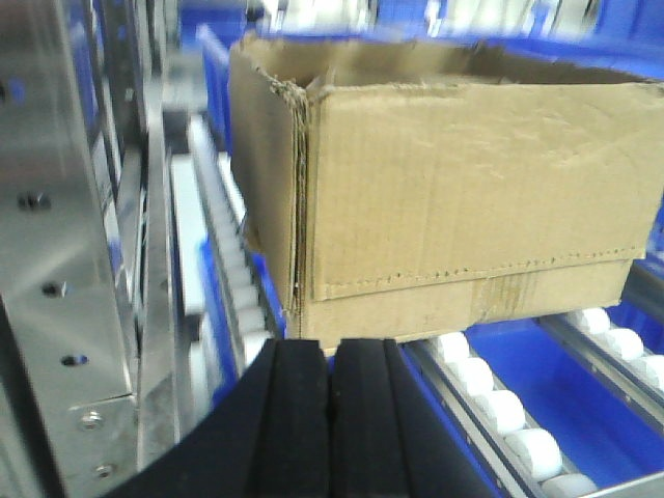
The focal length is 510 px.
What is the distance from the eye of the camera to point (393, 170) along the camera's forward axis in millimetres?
313

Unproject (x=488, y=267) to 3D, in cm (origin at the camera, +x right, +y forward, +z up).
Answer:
(12.2, 37.2, -3.0)

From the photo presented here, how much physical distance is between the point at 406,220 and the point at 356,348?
0.790ft

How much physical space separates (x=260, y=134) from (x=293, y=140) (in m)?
0.089

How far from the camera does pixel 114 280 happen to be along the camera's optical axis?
0.860ft

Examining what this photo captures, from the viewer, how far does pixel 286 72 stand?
532 mm

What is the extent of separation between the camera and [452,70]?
2.014ft

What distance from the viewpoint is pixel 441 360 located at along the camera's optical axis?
383 millimetres

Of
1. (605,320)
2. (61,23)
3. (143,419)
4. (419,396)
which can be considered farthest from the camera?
(605,320)

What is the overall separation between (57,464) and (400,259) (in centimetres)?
25.0

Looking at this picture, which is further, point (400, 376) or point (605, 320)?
point (605, 320)

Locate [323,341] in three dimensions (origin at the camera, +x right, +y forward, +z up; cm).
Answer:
(0.3, 34.2, -7.8)

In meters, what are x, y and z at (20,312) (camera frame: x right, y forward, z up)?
(-0.144, 0.249, -0.042)

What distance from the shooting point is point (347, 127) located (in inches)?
11.48

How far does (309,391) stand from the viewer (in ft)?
0.289

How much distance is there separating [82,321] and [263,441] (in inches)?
8.50

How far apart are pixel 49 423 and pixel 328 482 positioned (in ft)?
0.938

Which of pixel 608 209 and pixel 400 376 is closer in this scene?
pixel 400 376

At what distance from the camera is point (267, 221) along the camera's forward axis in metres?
0.383

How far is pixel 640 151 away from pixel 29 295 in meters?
0.390

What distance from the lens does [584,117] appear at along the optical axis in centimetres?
33.5

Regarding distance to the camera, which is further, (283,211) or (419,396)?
(283,211)

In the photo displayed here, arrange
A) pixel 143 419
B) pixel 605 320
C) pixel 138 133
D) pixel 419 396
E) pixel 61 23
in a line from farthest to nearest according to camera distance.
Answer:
1. pixel 138 133
2. pixel 605 320
3. pixel 143 419
4. pixel 61 23
5. pixel 419 396
